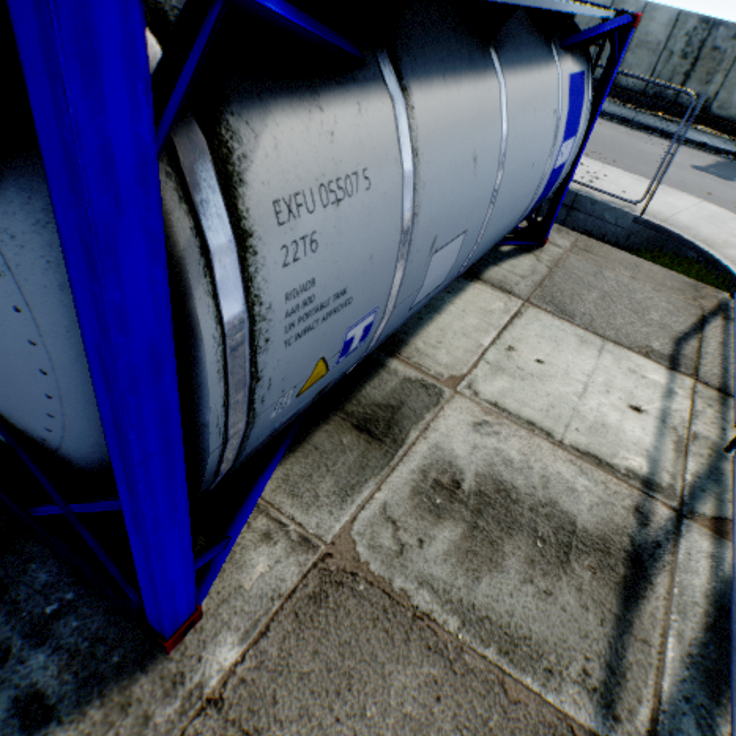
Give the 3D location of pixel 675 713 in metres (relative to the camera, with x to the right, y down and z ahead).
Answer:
(1.75, 1.95, 2.86)

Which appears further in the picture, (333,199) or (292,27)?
(333,199)

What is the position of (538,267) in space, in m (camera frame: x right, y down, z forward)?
(2.38, -1.42, 6.81)

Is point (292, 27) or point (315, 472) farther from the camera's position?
point (315, 472)

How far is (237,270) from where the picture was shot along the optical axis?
1848mm

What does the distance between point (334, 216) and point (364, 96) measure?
60 centimetres

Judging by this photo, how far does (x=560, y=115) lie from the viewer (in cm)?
487

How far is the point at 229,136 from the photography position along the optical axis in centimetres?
171

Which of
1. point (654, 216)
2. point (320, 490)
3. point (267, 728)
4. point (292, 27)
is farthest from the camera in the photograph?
point (654, 216)

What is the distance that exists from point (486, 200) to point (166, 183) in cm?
289

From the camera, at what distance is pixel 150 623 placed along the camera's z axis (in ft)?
8.86

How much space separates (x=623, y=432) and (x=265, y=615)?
11.2ft

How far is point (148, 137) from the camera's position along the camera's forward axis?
120 centimetres

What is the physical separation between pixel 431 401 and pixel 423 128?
239 centimetres

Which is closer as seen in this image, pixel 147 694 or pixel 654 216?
pixel 147 694

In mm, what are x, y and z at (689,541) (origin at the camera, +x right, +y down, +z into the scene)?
(2454, 1313, 3753)

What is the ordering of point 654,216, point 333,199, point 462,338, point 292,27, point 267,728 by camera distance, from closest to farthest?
point 292,27
point 333,199
point 267,728
point 462,338
point 654,216

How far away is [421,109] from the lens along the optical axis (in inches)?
106

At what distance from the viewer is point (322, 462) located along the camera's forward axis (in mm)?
3794

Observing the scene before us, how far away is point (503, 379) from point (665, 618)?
7.52ft

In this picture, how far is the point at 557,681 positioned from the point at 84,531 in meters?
2.66

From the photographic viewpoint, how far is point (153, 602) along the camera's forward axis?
8.14 feet

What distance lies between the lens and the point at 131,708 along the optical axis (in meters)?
2.57
